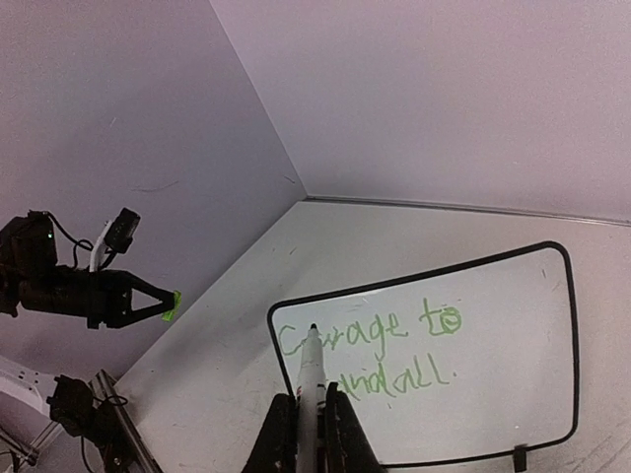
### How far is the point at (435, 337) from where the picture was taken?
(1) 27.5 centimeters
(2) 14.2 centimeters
(1) 27.5 centimeters

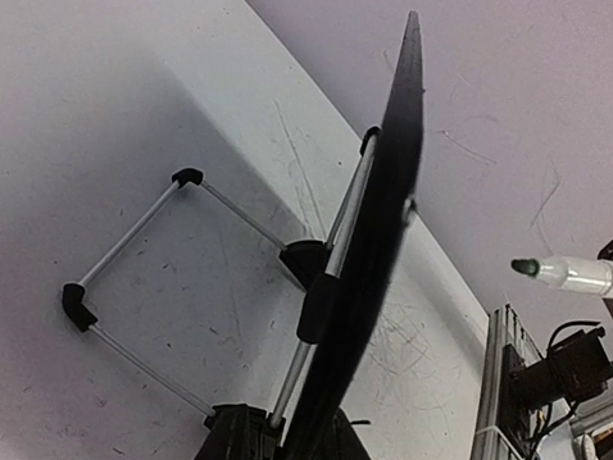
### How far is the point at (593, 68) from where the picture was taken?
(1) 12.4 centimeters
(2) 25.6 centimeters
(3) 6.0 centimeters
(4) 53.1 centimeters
(4) 53.1 centimeters

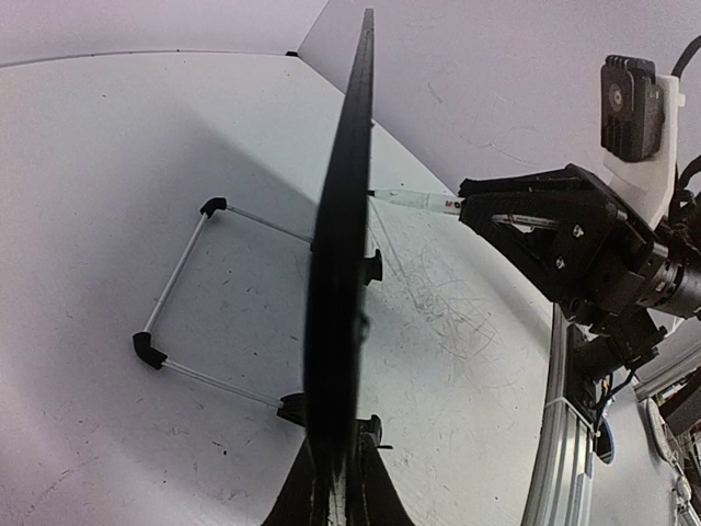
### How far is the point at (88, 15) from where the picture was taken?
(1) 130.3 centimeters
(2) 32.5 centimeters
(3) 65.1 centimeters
(2) 32.5 centimeters

